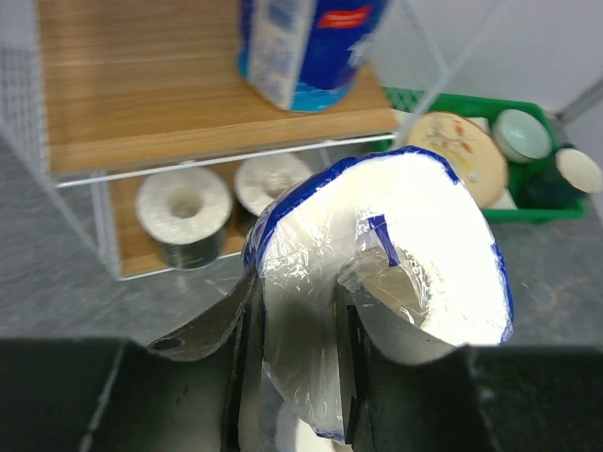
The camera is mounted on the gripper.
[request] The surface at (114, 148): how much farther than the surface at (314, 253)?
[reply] 143 millimetres
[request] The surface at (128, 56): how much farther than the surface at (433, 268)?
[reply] 168 millimetres
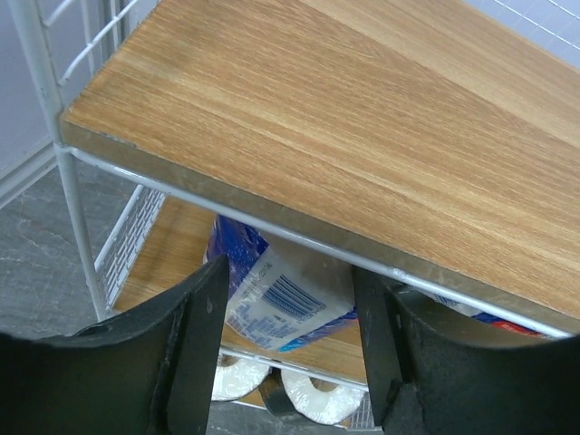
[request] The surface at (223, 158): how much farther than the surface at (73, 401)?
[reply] 35 millimetres
